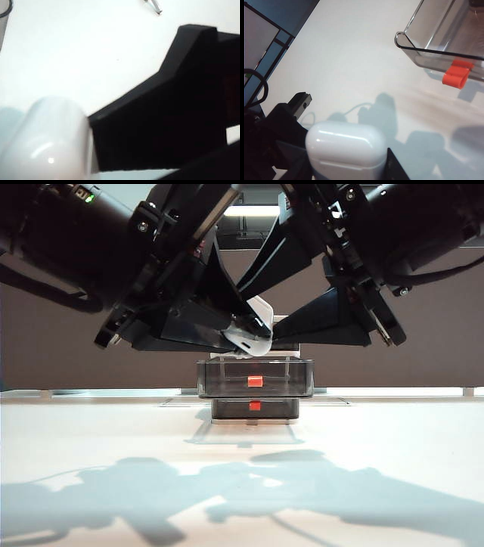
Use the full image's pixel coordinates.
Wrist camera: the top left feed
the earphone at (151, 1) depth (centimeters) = 43
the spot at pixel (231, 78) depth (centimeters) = 12
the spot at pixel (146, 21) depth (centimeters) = 40
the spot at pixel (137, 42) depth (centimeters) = 36
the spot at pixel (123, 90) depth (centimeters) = 30
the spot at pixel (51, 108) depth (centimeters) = 8
